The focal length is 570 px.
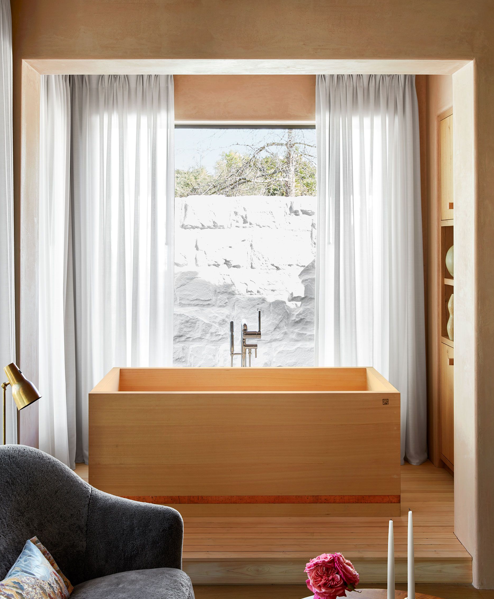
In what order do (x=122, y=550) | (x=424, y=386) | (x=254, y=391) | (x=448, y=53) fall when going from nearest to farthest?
(x=122, y=550), (x=448, y=53), (x=254, y=391), (x=424, y=386)

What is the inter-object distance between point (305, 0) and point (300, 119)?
1358 millimetres

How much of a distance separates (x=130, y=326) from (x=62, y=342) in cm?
48

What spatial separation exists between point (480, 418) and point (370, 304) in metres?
1.43

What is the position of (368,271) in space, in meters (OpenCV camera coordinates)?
(0.84, -0.19, 3.93)

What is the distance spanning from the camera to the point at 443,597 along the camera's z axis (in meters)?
2.50

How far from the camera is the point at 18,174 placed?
2.64 meters

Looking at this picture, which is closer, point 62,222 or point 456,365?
point 456,365

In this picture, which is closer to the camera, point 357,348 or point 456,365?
point 456,365

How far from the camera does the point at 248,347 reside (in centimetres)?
385

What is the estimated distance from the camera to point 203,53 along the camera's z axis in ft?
8.68

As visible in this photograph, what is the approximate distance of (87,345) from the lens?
3.90 meters

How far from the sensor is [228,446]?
9.81 ft

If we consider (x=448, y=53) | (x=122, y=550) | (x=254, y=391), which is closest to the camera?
(x=122, y=550)

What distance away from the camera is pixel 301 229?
162 inches

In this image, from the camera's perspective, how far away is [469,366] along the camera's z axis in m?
2.69

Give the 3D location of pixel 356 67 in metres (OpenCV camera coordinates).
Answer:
(0.53, -1.12, 2.76)

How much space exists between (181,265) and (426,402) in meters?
1.99

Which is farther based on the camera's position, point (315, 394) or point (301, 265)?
point (301, 265)

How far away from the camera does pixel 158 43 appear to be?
2644mm

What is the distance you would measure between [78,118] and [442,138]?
242cm

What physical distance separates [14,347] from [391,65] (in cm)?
218

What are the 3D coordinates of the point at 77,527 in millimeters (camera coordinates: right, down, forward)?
(-603, 812, 2042)
